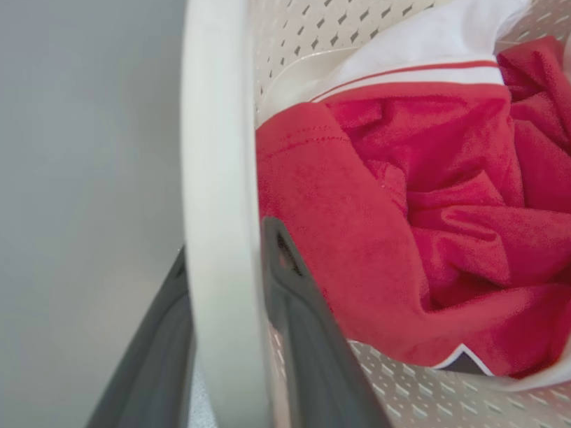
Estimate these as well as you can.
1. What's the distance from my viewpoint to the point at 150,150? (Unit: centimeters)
Estimated at 18.9 centimeters.
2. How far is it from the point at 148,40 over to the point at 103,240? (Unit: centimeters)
About 12.2 centimeters apart.
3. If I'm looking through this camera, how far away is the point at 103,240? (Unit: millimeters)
Roughly 186 millimeters.
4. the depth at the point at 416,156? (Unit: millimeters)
It's 153 millimeters away.
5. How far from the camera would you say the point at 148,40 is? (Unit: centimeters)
About 18.7 centimeters from the camera.
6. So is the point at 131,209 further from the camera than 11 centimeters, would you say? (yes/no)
Yes
